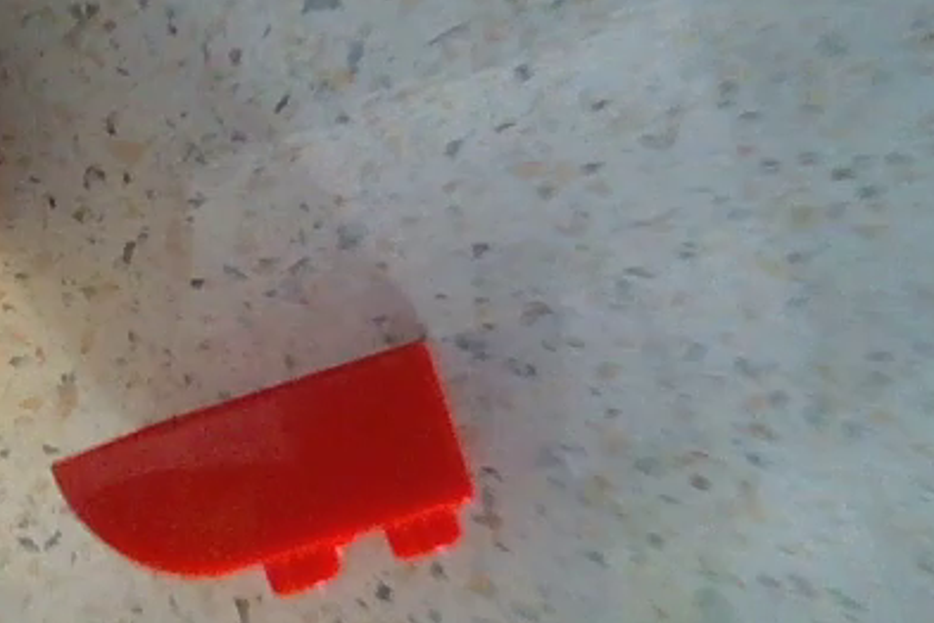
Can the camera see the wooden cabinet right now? no
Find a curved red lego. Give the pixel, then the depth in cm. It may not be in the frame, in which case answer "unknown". (x=264, y=469), 10.9cm
